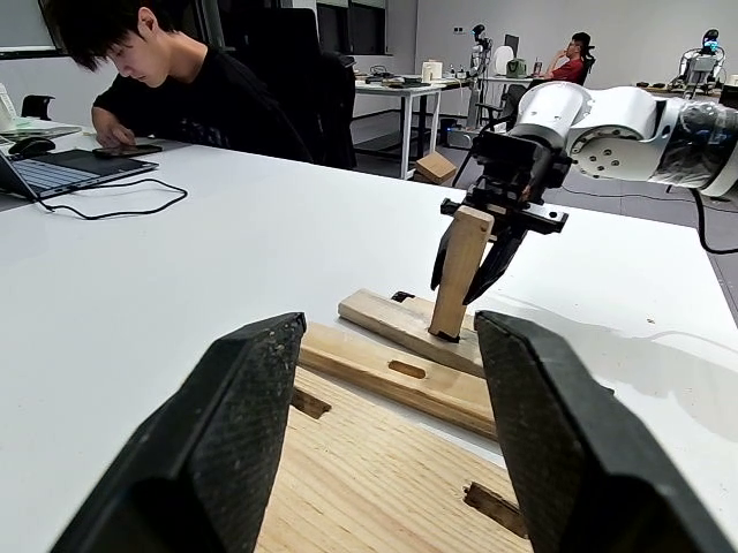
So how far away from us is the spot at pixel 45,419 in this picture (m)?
0.244 meters
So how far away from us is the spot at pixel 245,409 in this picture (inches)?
2.6 inches
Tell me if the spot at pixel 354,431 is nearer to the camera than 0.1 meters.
Nope
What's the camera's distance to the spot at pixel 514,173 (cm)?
25.9 centimeters
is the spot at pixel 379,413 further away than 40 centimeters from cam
Nope
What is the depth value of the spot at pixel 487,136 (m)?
0.260 meters
